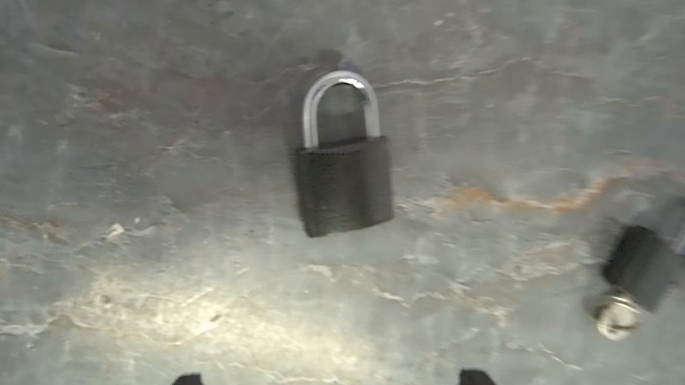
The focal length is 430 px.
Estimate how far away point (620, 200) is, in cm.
19.9
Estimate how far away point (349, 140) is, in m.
0.156
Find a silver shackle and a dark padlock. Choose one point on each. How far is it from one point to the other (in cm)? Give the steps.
Silver shackle: at (339, 78), depth ≈ 15.0 cm
Dark padlock: at (344, 169), depth ≈ 14.5 cm
Gap across the image ≈ 2.9 cm
Depth gap = 15.0 − 14.5 = 0.5 cm
Distance = √(gap across the image² + depth gap²) = √(2.9² + 0.5²) = 2.9 cm
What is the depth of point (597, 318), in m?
0.203
